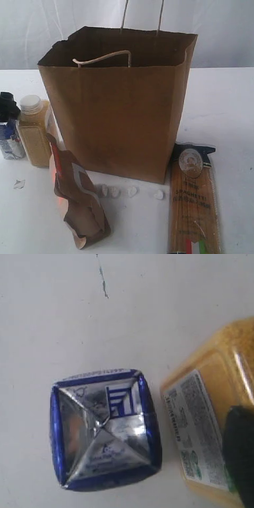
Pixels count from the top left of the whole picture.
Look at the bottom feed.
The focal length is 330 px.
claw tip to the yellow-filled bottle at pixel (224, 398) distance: 0.05 m
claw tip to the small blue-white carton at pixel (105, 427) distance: 0.03 m
